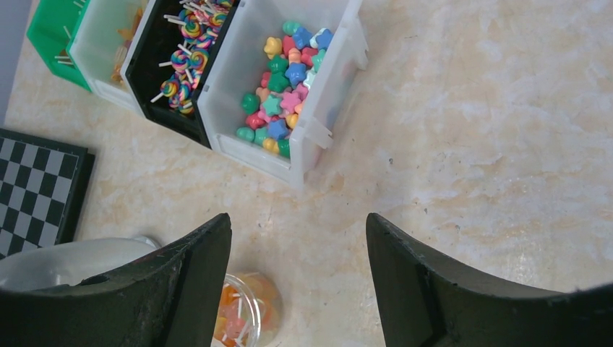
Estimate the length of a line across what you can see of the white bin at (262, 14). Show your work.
True size ≈ 13.1 cm
Edges: (221, 47), (343, 100)
Apparent size = √((343 - 221)² + (100 - 47)²) = 133 px
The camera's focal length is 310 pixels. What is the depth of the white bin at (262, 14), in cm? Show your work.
Distance from the camera = focal length · true size / apparent size = 310 · 13.1 / 133 = 30.5 cm
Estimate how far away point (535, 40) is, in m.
0.27
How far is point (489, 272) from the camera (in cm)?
25.9
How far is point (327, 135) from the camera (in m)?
0.30
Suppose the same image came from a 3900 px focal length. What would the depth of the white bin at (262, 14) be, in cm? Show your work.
Distance from the camera = focal length · true size / apparent size = 3900 · 13.1 / 133 = 384.1 cm
